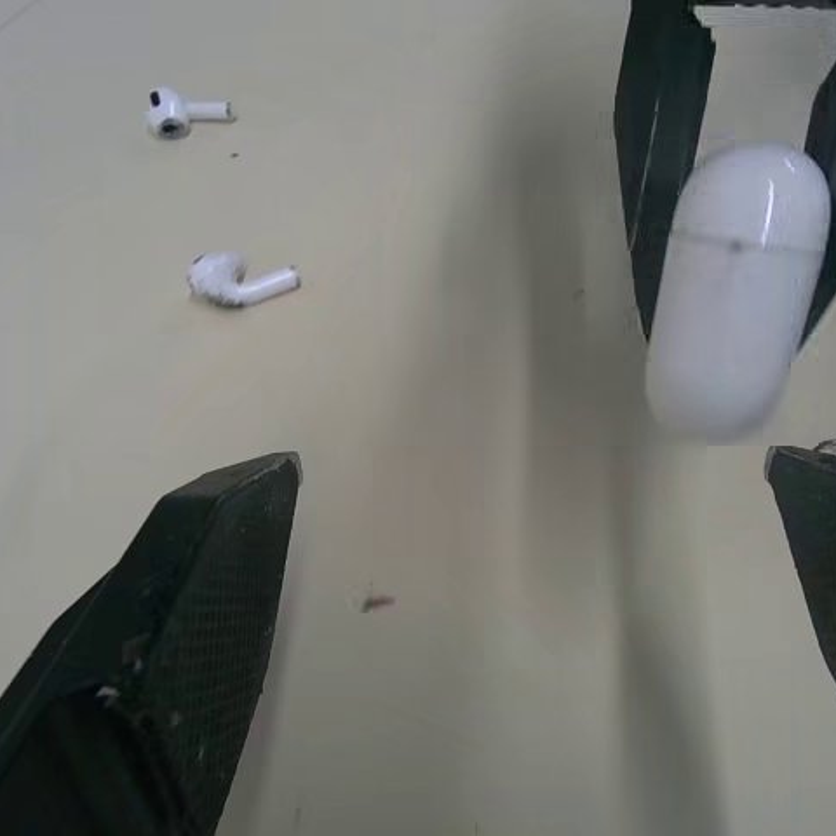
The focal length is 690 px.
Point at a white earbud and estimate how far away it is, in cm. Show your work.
Location: (215, 277)
Endpoints: (188, 279), (298, 279)
Size in the image = 298 - 188 = 110 px
Real size: about 3.2 cm
Depth = focal length * real size / size in the image = 690 * 3.2 / 110 = 20.1 cm
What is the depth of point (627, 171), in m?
0.136
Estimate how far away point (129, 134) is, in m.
0.257
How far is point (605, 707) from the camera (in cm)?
13.3
